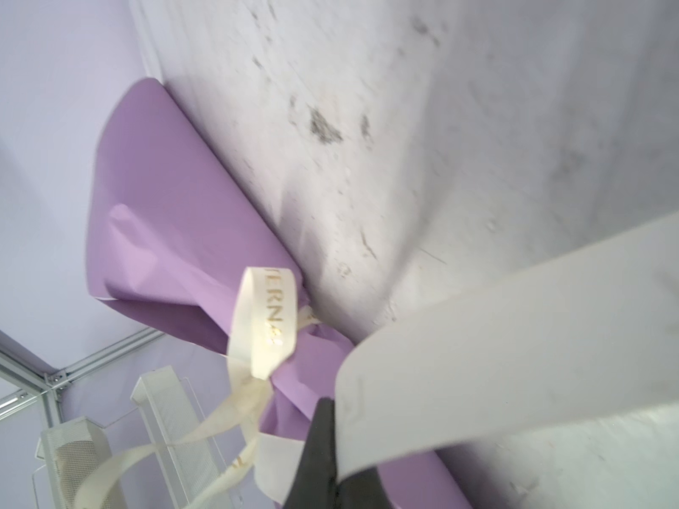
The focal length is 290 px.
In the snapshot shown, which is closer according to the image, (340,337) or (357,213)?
(357,213)

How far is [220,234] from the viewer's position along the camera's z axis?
0.707ft

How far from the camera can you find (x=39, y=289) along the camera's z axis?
0.537 m

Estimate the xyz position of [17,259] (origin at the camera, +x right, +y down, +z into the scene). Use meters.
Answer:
(-0.552, 0.008, 0.477)

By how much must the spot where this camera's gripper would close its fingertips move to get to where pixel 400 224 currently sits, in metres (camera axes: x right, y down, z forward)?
(0.032, -0.061, 0.040)

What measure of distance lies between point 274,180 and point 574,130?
0.181m

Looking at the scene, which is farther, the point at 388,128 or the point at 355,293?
the point at 355,293

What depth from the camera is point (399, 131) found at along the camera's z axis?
117 millimetres

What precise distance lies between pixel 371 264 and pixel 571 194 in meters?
0.098

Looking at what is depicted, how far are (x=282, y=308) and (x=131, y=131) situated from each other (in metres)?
0.218

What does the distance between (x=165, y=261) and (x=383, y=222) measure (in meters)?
0.159

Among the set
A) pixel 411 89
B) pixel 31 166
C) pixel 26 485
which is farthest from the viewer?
pixel 26 485

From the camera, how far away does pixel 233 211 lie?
0.761ft

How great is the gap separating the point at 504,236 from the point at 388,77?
0.072 m

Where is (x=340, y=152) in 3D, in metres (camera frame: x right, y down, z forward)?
(0.000, -0.050, 0.149)

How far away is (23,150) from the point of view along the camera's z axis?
1.272 feet

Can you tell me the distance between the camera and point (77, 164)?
0.438 meters

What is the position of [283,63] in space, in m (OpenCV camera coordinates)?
(-0.032, -0.100, 0.157)

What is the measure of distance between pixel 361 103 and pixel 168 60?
0.961 feet

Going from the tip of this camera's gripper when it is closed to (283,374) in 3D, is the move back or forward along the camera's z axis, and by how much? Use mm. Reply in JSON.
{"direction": "forward", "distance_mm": 83}

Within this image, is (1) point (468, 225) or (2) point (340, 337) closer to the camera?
(1) point (468, 225)

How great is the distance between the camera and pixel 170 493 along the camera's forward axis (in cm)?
63.0

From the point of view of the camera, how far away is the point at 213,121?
0.267m

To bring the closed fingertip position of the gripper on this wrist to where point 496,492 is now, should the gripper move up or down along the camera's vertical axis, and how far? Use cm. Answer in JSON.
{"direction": "down", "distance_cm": 6.9}

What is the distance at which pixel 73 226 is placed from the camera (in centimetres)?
49.9

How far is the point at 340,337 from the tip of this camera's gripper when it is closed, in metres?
0.109

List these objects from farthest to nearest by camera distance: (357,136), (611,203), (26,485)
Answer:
1. (26,485)
2. (357,136)
3. (611,203)
